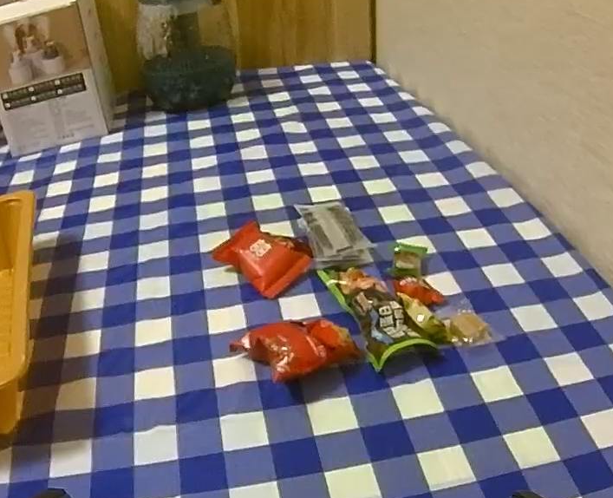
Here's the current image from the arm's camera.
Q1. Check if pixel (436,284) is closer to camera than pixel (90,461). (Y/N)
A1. N

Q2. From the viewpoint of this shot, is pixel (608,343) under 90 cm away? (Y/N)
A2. Y

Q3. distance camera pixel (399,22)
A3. approximately 85.7 cm

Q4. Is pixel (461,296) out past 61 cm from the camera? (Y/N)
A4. N

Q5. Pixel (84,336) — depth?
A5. approximately 46.7 cm

